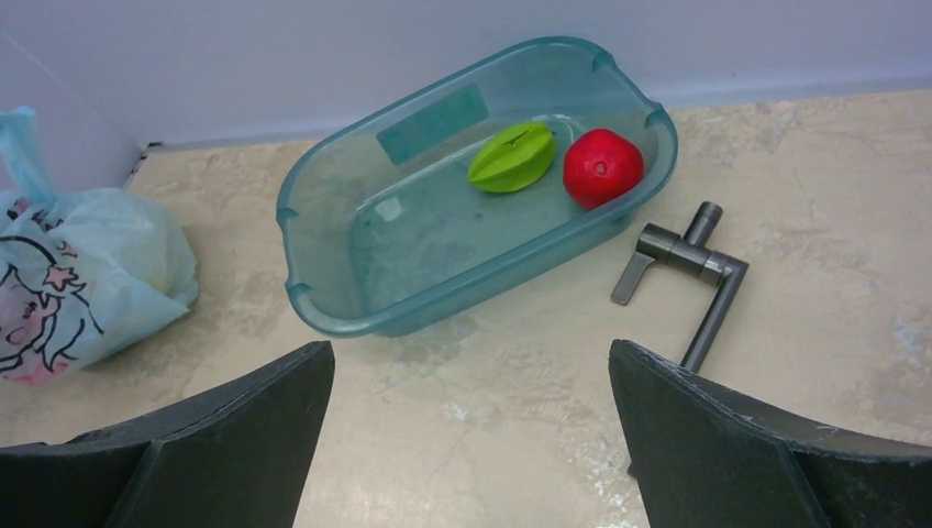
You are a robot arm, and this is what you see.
> What's the along-axis gap between the gripper tips and the grey metal crank at <687, 259>?
A. 197 millimeters B. 353 millimeters
A. 197 millimeters
> side-to-side offset of the grey metal crank at <687, 259> from fingertips
A. right: 180 millimeters B. left: 180 millimeters
A. right: 180 millimeters
